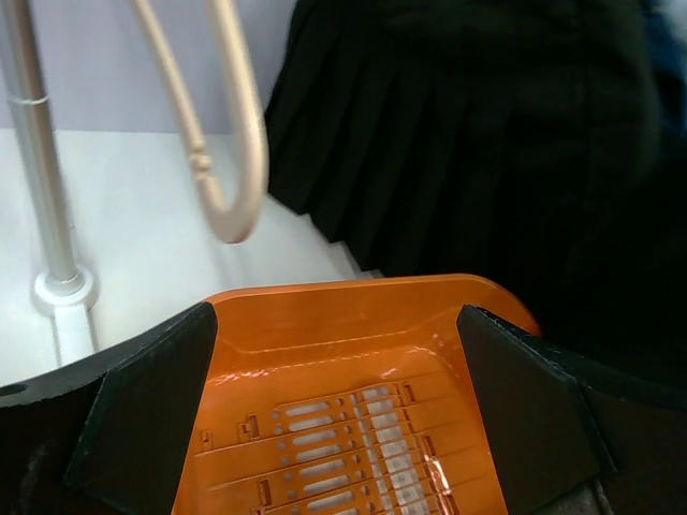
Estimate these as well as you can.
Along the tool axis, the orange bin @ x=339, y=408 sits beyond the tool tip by 10 cm.
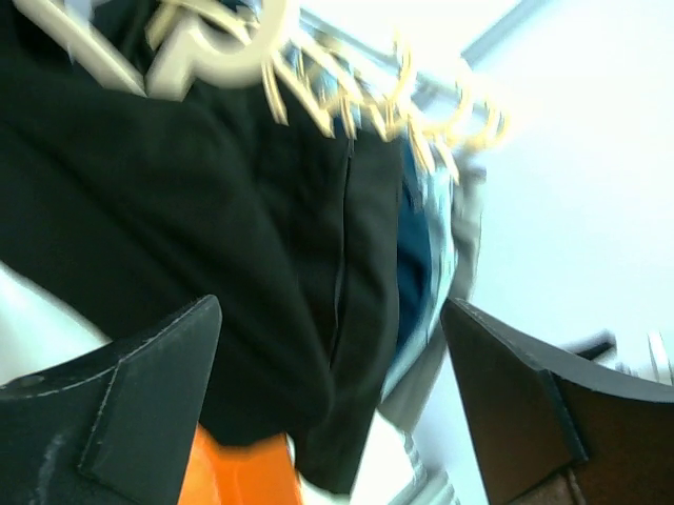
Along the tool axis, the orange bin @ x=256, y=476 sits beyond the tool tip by 3 cm.
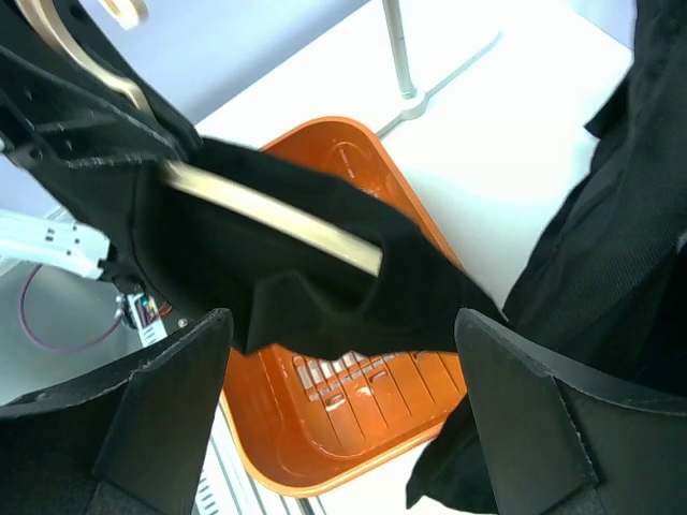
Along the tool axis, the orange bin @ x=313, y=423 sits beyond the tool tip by 11 cm.
